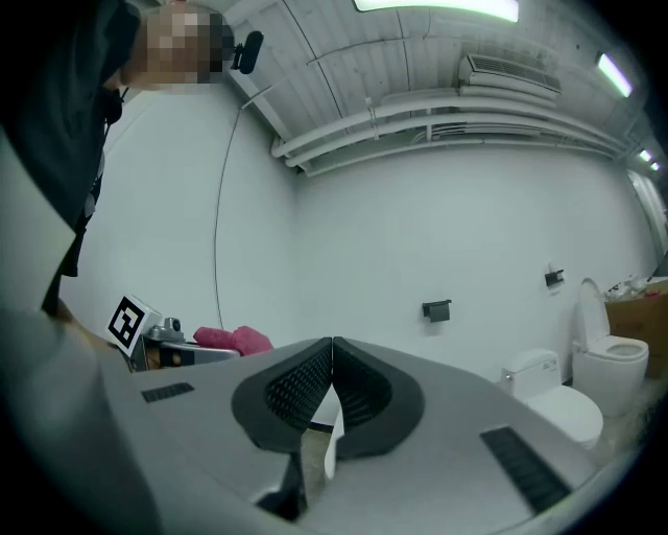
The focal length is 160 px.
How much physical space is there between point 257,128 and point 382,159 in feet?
3.963

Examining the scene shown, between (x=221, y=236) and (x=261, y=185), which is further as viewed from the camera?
(x=261, y=185)

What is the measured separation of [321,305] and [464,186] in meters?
1.523

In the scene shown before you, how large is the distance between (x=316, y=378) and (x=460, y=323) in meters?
1.159

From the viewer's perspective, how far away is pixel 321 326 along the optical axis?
1.188 metres

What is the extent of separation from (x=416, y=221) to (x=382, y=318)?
0.761 metres

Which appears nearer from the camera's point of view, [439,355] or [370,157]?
[439,355]

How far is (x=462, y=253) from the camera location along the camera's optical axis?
35.99 inches

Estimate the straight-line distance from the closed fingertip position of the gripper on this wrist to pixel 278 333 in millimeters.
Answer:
1123

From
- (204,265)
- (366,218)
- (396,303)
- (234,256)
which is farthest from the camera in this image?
(366,218)

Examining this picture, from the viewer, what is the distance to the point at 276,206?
4.184ft

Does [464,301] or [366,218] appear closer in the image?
[464,301]

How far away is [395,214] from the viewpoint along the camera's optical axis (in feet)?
3.812

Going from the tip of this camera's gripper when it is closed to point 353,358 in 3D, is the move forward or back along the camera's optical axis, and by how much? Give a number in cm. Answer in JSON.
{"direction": "back", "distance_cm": 2.5}

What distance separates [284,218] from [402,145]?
4.280ft

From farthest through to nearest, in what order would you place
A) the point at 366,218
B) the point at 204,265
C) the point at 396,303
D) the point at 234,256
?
the point at 366,218 > the point at 396,303 > the point at 234,256 > the point at 204,265

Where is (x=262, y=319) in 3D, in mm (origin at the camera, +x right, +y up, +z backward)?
(-475, -358, -954)

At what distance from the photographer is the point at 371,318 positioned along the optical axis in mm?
1067

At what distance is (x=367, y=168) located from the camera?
1.354m

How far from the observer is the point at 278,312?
1101 millimetres

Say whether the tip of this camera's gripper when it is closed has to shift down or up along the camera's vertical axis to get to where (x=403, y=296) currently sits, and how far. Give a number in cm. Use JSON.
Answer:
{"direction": "down", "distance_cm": 16.2}

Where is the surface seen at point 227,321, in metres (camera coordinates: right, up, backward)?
(-0.569, -0.299, -0.712)

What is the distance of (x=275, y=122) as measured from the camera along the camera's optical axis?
1.053m

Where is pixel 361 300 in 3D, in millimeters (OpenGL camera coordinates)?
(197, -259, -1120)

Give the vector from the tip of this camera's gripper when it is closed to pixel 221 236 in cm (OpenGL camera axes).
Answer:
(-62.3, 21.1, -65.7)

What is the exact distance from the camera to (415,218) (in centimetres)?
109.4

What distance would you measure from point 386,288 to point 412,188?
0.850 m
